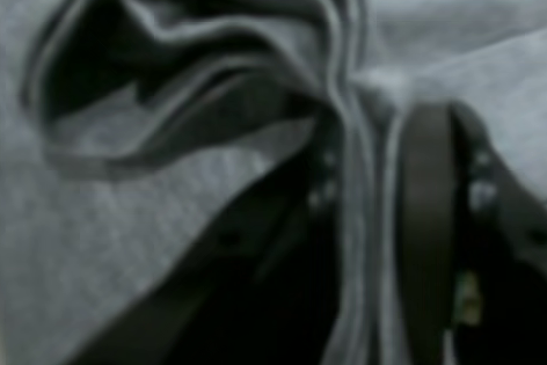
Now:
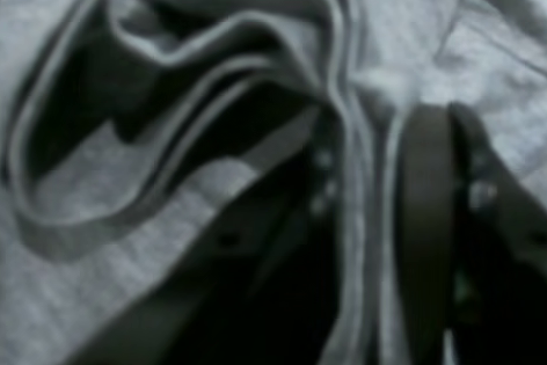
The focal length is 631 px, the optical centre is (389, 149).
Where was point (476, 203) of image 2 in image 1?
on the gripper
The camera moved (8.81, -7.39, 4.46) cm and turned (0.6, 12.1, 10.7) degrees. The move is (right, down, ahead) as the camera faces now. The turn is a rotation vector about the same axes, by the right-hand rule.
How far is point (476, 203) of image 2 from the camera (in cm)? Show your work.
Same point in image 1: it moves with the camera, so can't triangulate
Depth: about 9.0 cm
